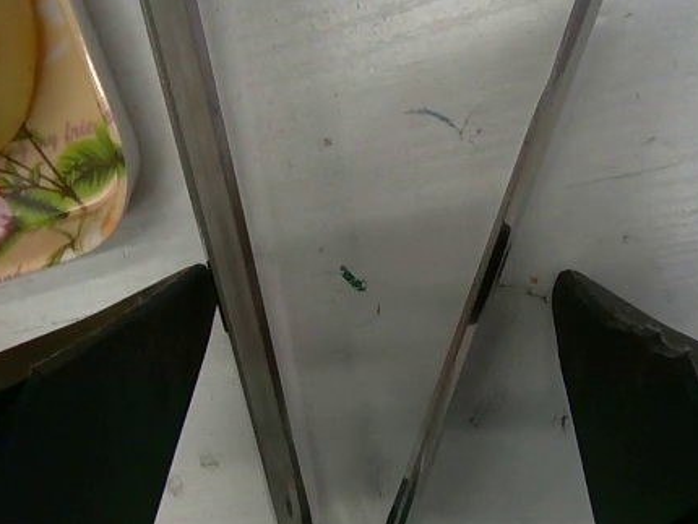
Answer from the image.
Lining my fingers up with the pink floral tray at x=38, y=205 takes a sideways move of 9.1 centimetres left.
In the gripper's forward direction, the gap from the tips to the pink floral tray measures 2.4 centimetres.
